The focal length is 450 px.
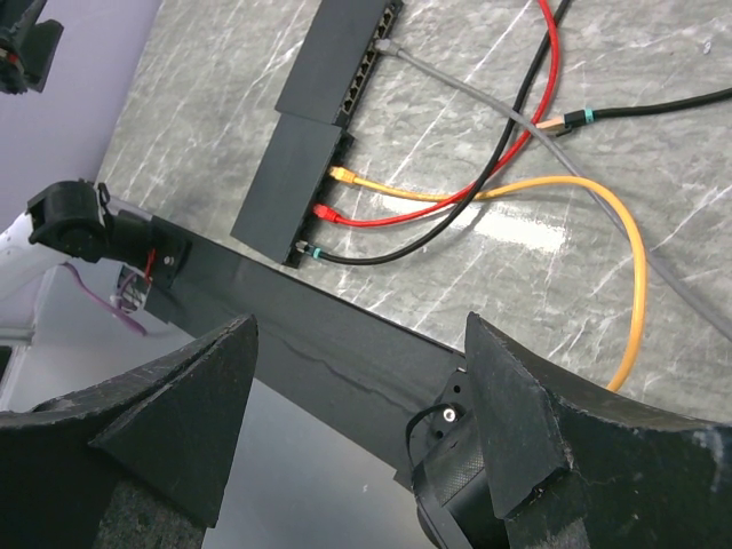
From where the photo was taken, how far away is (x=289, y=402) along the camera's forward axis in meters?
0.47

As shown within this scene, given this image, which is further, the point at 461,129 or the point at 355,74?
the point at 355,74

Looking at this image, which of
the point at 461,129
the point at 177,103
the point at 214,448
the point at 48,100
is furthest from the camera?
the point at 48,100

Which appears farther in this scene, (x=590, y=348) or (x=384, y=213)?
(x=384, y=213)

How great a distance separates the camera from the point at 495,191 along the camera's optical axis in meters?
0.38

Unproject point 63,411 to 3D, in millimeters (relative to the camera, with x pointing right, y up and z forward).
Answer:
(-50, -22, 72)

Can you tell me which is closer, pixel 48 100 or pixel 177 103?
pixel 177 103

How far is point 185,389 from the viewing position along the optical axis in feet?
0.31

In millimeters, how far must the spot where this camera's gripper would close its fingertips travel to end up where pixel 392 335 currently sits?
273

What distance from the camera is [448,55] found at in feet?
1.46

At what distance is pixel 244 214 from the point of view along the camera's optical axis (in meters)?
0.53

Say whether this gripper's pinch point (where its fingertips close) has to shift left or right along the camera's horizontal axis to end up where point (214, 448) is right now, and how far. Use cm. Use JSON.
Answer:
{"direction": "left", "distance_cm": 3.5}

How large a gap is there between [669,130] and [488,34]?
0.19 m

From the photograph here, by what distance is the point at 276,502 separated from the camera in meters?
0.45

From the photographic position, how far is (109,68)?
80.2 centimetres

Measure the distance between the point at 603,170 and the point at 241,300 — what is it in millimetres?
398

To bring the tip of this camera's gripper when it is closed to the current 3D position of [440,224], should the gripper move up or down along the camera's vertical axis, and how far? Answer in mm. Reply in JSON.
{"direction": "up", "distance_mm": 59}

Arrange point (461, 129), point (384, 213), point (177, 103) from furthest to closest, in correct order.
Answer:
point (177, 103)
point (384, 213)
point (461, 129)

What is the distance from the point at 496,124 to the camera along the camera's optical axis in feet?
1.32

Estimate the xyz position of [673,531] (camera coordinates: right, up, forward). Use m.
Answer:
(0.034, -0.029, 0.050)

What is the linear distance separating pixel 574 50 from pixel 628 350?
26.3 cm

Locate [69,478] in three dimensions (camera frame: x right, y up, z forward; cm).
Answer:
(-4.1, -2.8, 6.0)

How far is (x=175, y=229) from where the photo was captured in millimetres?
631

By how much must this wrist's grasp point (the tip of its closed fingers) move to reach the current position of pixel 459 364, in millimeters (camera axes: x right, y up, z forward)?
(77, -59, 231)

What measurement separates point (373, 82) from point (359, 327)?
0.27 meters

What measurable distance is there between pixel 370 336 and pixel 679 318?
25.0 cm

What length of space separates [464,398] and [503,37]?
32.9 centimetres
